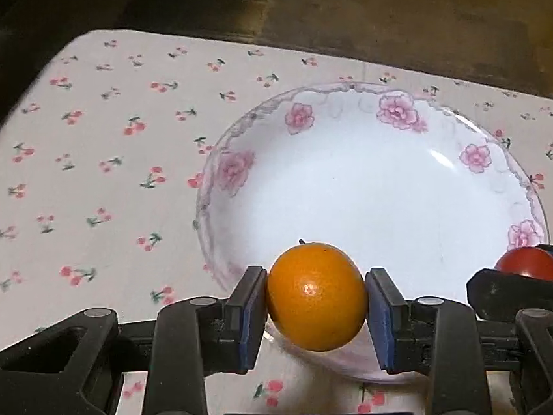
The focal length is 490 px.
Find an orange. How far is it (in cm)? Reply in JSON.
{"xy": [315, 288], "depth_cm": 13.8}
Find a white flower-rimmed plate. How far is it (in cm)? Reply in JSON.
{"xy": [380, 174], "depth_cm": 29.2}
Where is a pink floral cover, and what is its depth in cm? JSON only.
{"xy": [73, 212], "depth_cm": 25.2}
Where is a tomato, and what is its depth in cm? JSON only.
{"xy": [533, 262], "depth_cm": 15.9}
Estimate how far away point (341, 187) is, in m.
0.283
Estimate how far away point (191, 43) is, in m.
0.364
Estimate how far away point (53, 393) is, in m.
0.061
